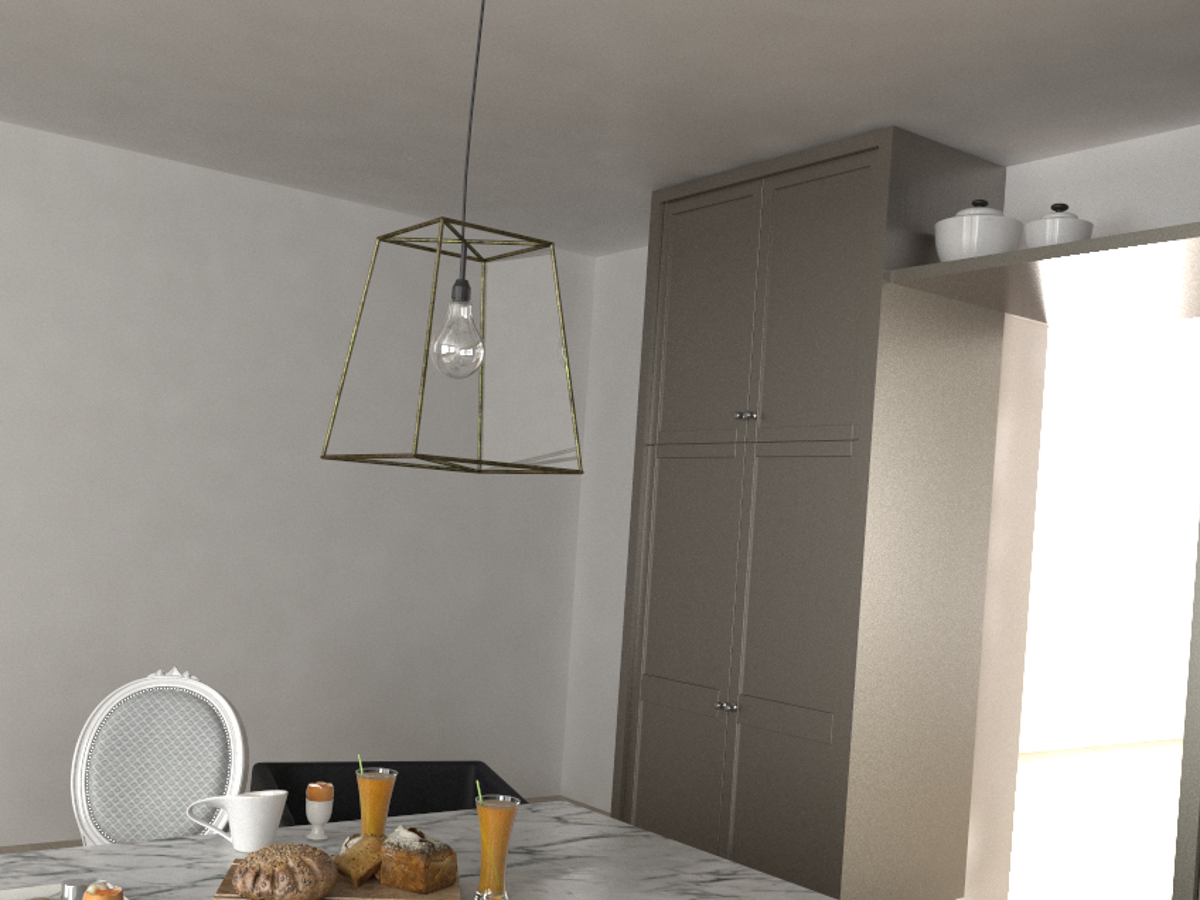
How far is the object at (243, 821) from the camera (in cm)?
219.7
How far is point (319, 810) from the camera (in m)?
2.27
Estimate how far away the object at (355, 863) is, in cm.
195.2
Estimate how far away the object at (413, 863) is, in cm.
195.3
